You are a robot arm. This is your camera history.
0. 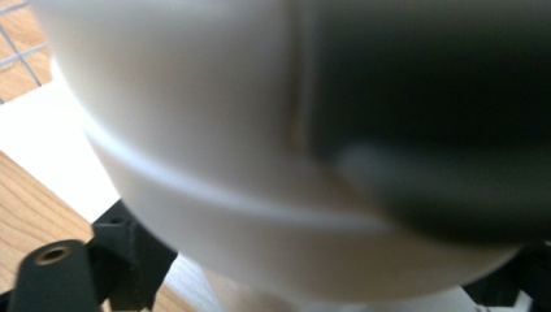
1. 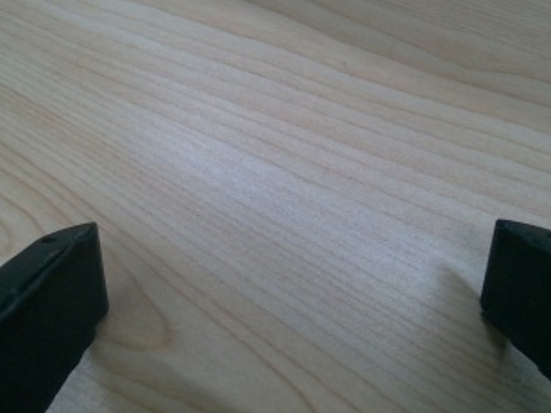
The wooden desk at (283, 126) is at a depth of 4.8 inches.
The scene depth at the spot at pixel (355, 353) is 3.7 inches.
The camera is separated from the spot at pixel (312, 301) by 3.9 inches.
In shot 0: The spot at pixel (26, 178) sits 6.4 inches from the camera.
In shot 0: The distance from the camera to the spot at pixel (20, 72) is 9.3 inches.
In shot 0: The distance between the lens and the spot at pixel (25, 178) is 6.4 inches.
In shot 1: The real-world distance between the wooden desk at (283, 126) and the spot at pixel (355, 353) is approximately 2.7 inches.
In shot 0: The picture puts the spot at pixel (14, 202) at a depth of 6.0 inches.
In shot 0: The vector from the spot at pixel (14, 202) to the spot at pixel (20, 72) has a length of 5.7 inches.
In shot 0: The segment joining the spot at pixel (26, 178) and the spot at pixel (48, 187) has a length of 0.8 inches.
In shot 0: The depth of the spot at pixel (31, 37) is 10.8 inches.
